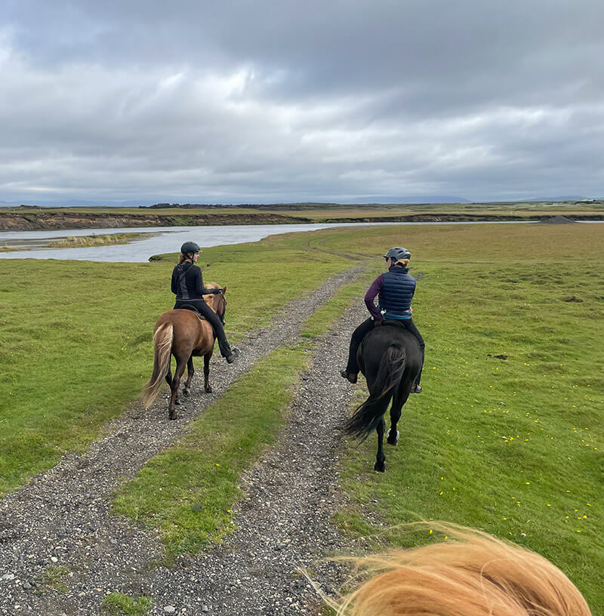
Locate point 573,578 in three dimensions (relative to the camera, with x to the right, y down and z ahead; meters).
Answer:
(3.83, 3.82, 5.67)

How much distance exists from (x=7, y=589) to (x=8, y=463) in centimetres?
352

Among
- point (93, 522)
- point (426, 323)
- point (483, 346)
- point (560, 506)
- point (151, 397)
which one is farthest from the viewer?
point (426, 323)

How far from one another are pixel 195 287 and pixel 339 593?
26.8 ft

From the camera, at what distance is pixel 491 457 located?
9086 mm

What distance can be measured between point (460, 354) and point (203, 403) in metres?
11.3

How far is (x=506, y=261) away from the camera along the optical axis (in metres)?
48.4

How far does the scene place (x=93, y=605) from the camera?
4867 mm

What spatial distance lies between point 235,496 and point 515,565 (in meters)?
6.38

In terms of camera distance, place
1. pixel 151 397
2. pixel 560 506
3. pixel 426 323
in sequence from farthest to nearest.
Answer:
pixel 426 323
pixel 151 397
pixel 560 506

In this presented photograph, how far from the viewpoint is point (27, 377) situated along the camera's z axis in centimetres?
1288

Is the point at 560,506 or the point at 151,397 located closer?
the point at 560,506

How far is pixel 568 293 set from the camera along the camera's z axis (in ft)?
96.9

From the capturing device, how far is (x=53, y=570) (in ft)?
17.5

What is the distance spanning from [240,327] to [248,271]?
76.7ft

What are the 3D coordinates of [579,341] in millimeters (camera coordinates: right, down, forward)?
(13058, 1581, 18922)

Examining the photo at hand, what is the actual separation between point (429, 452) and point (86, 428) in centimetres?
798

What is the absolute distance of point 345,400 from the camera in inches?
458

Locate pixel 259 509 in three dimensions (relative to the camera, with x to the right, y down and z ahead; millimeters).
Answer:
(-725, 3434, 6836)

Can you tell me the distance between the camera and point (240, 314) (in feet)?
76.0

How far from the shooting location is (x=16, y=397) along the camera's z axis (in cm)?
1134

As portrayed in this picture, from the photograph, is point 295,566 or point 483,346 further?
point 483,346

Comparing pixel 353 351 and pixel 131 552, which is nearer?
pixel 131 552
